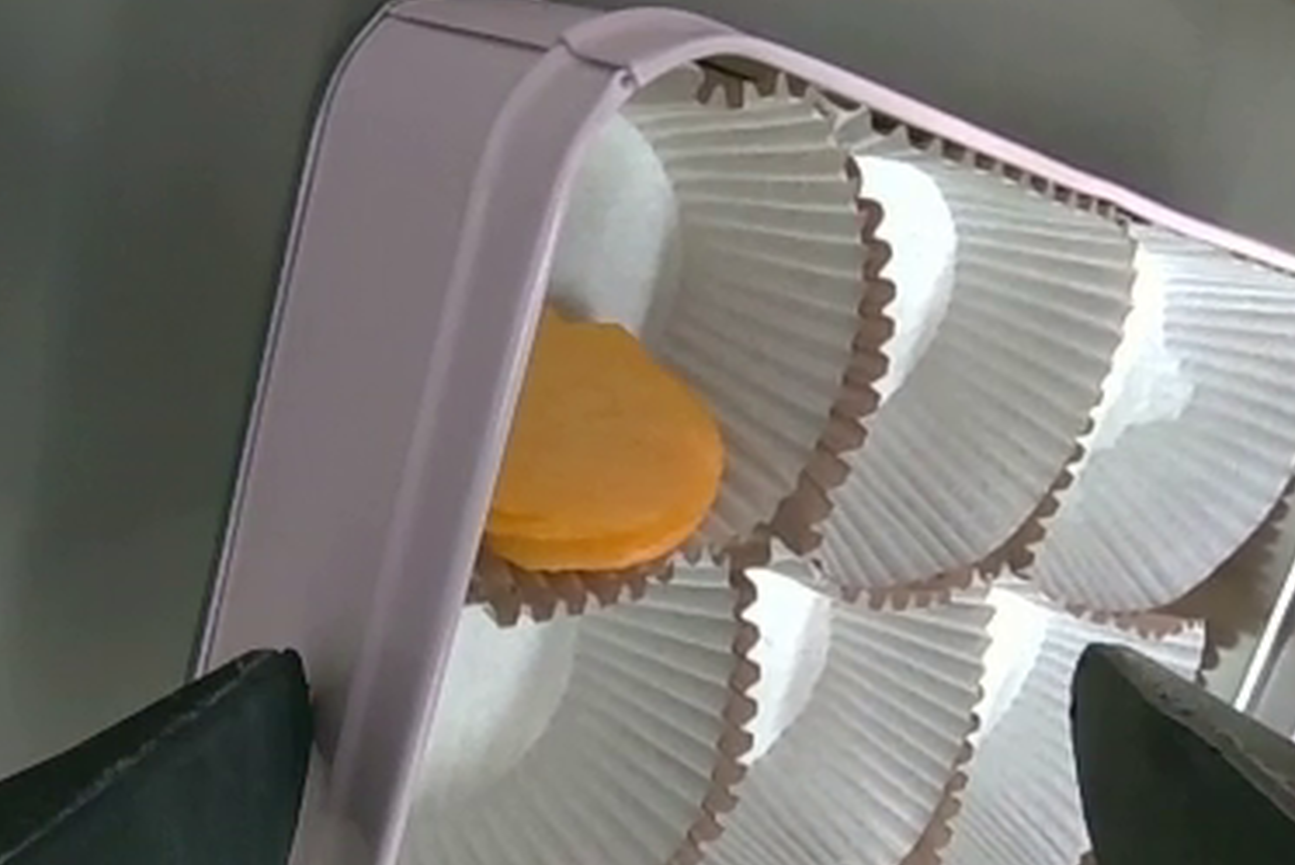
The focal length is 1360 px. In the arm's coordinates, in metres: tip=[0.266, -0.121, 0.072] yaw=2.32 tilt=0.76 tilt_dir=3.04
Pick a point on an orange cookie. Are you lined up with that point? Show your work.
Orange cookie: pixel (609, 470)
Where the gripper would land if it went straight down: (602, 621)
Gap right in the image ≈ 0.004 m
Gap up in the image ≈ 0.017 m
Image right, in the arm's axes = (cos(yaw), sin(yaw)) = (cos(2.32), sin(2.32)) = (-0.681, 0.732)
Image up, in the arm's axes = (-sin(yaw), cos(yaw)) = (-0.732, -0.681)
Move = gap right * image right + gap up * image up = 0.004 * (-0.681, 0.732) + 0.017 * (-0.732, -0.681) = (-0.015, -0.009) m
New position = tip + move = (0.266, -0.121) + (-0.015, -0.009) = (0.251, -0.130) m
Length of the move = sqrt((-0.015)^2 + (-0.009)^2) = 0.017 m
Lined up (within 0.02 m)? 0.017 < 0.02, so yes
